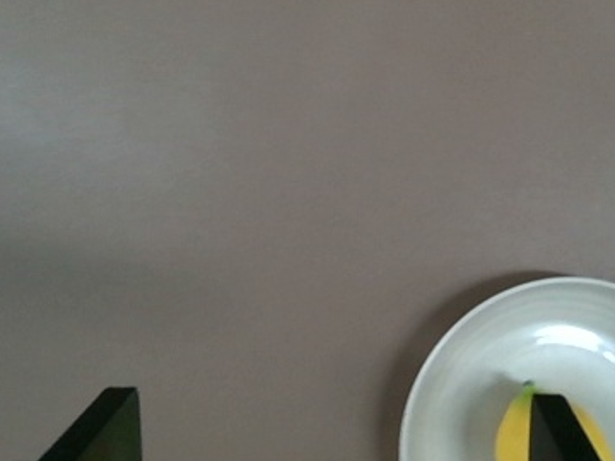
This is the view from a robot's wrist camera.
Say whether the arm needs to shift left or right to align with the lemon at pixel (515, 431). Looks like right.
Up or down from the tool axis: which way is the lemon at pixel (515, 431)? It's down in the gripper's frame.
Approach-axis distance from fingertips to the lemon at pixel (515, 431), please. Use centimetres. Approximately 19.0 cm.
